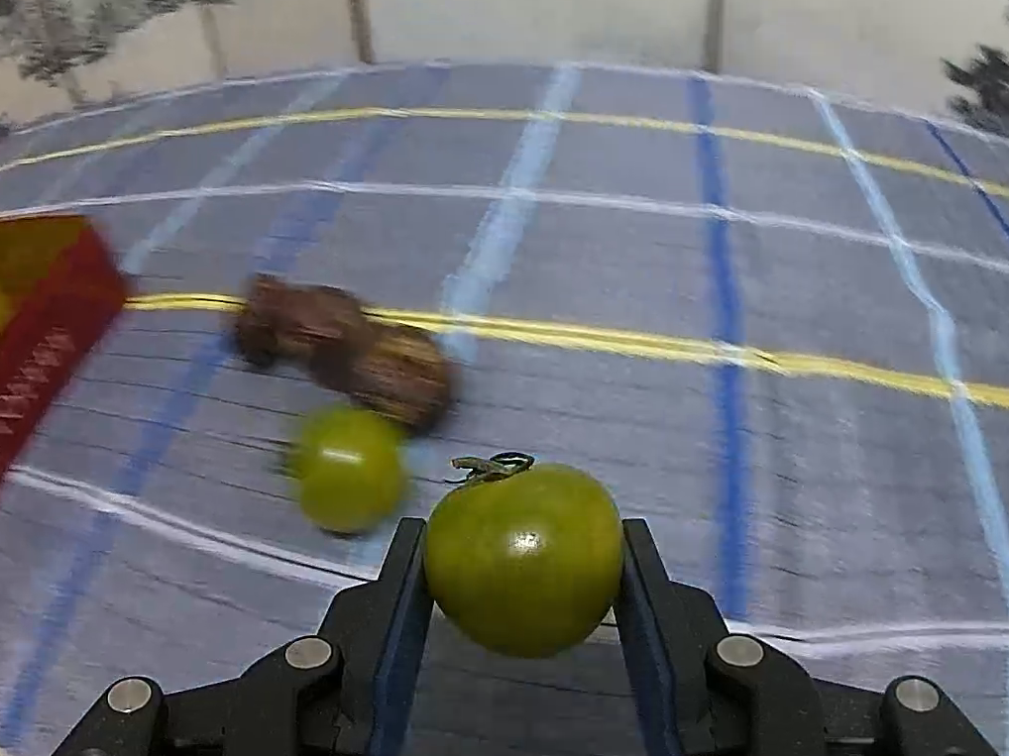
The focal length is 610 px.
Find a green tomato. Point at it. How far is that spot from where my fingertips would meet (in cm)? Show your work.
Where the fingertips would meet: pixel (523, 547), depth ≈ 12.9 cm
Green tomato: pixel (522, 558), depth ≈ 9.6 cm
Ahead = object depth − fingertip depth = 9.6 − 12.9 = -3.3 cm
Right of the fingertips ≈ 0.0 cm
Down from the fingertips ≈ -0.8 cm
Straight-line distance = √(ahead² + right² + down²) = √((-3.3)² + 0.0² + (-0.8)²) = 3.4 cm
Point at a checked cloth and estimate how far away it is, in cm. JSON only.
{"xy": [823, 264], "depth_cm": 25.9}
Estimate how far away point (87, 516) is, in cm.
18.1
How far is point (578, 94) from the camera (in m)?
0.406
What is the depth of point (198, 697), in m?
0.069
